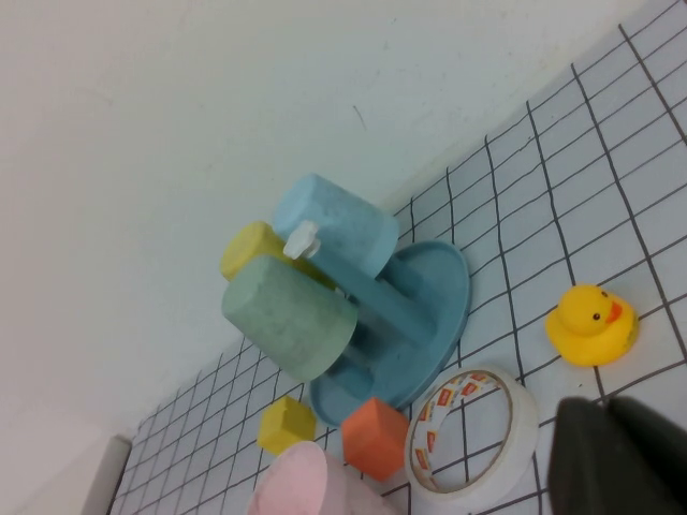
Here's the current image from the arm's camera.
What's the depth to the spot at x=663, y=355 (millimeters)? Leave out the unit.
359
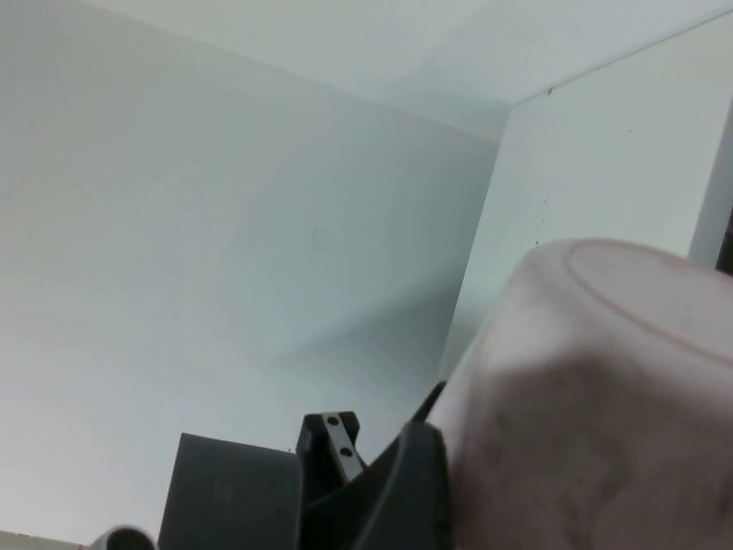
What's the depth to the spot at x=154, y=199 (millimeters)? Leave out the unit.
1086
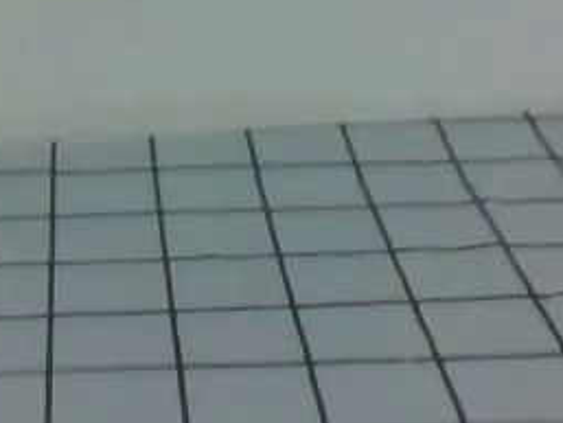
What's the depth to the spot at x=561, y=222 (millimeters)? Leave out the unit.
618
